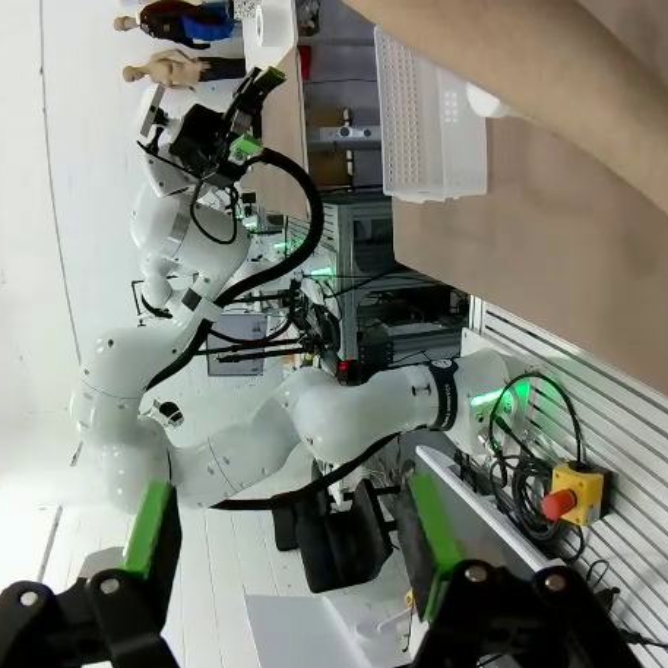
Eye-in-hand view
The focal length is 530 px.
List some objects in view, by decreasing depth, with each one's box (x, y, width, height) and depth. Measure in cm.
mannequin torso: [142, 50, 61, 38]; 413.3 cm
black office chair: [295, 479, 106, 114]; 247.9 cm
white paper roll: [254, 4, 31, 43]; 150.4 cm
white plastic basket: [374, 28, 114, 174]; 77.5 cm
yellow emergency stop box: [550, 463, 57, 63]; 62.1 cm

